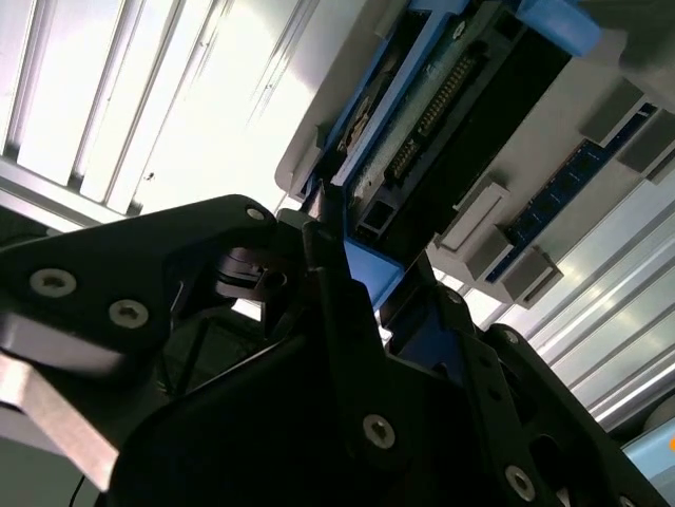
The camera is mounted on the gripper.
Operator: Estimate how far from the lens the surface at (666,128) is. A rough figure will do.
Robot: 25 centimeters
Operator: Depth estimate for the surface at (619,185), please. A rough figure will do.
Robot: 28 centimeters
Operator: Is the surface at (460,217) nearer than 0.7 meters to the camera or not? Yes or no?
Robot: yes
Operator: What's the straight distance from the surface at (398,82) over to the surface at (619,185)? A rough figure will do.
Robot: 22 centimeters
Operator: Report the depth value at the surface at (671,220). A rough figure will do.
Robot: 30 centimeters
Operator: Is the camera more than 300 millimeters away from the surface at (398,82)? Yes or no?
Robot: no
